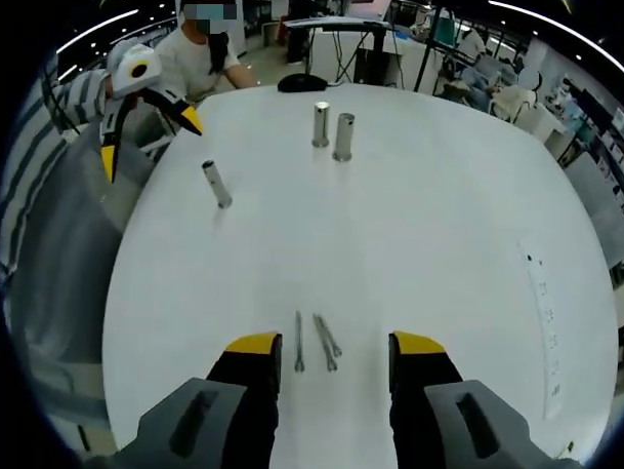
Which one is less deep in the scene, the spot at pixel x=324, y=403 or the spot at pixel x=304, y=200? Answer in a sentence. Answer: Looking at the spot at pixel x=324, y=403 and the spot at pixel x=304, y=200, what sits nearer the lens is the spot at pixel x=324, y=403.
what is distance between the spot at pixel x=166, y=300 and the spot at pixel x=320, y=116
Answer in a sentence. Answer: The Euclidean distance from the spot at pixel x=166, y=300 to the spot at pixel x=320, y=116 measures 0.281 m.
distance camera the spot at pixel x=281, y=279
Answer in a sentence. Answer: From the lens, the spot at pixel x=281, y=279 is about 0.196 m away.
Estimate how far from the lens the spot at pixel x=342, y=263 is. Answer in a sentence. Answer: As far as I can tell, the spot at pixel x=342, y=263 is 0.203 m from the camera.
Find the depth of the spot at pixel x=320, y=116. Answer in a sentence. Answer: The spot at pixel x=320, y=116 is at a depth of 0.251 m.
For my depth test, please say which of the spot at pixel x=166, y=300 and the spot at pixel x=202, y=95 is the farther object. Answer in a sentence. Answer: Given the spot at pixel x=166, y=300 and the spot at pixel x=202, y=95, the farther one from the lens is the spot at pixel x=202, y=95.
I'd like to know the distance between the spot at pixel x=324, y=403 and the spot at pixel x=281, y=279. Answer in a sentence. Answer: Going straight from the spot at pixel x=324, y=403 to the spot at pixel x=281, y=279 covers 0.118 m.
